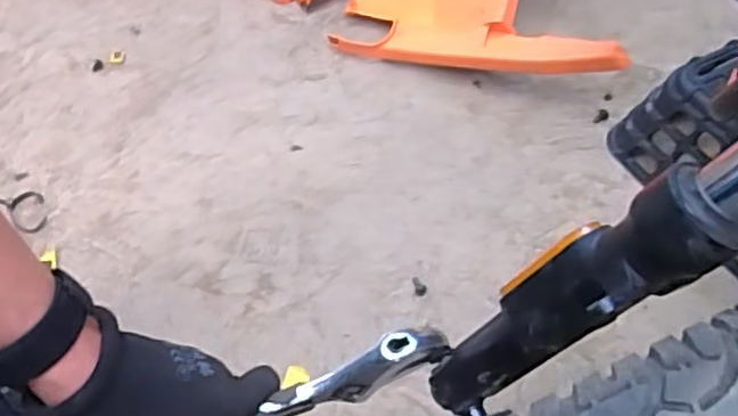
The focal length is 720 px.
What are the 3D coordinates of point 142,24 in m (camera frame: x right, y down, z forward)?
(-0.312, -0.253, 0.961)

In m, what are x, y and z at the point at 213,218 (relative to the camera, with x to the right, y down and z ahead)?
(-0.171, 0.011, 0.779)

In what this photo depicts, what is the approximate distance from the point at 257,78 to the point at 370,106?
0.155 metres

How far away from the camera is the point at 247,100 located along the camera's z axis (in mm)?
893

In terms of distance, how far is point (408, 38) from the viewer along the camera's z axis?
2.998ft

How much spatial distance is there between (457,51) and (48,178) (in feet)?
1.667

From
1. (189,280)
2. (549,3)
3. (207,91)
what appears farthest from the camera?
(549,3)

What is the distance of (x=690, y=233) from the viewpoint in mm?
301

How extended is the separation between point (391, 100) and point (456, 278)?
0.264 m

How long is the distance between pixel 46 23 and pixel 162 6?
0.164 metres

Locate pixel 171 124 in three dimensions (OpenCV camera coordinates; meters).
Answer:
(-0.245, -0.103, 0.870)

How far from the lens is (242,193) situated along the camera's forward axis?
80.1 cm

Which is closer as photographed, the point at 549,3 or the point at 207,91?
the point at 207,91

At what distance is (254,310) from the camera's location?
0.705 metres

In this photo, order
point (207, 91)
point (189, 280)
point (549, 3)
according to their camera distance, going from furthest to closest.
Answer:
point (549, 3), point (207, 91), point (189, 280)

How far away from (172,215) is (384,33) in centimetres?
37.9

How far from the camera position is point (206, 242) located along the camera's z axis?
0.758 meters

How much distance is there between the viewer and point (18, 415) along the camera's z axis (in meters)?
0.553

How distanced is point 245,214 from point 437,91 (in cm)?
30.4

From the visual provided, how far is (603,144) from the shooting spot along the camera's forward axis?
2.838 ft

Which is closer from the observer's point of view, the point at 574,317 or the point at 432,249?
the point at 574,317

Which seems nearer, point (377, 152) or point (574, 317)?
point (574, 317)

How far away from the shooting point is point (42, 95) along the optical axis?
34.35 inches
